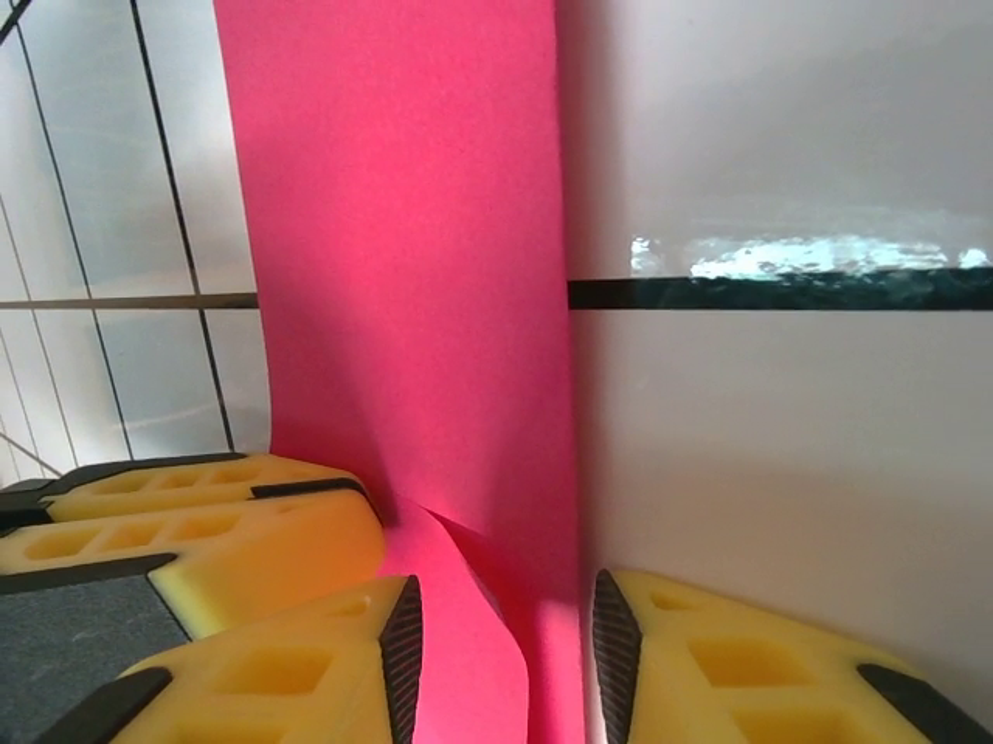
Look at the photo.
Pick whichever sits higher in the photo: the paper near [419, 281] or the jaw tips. The paper near [419, 281]
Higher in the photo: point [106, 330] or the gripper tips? Point [106, 330]
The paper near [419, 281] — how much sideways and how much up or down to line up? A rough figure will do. Left 1 centimeter, then up 4 centimeters
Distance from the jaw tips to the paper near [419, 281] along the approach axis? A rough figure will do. 3 centimeters
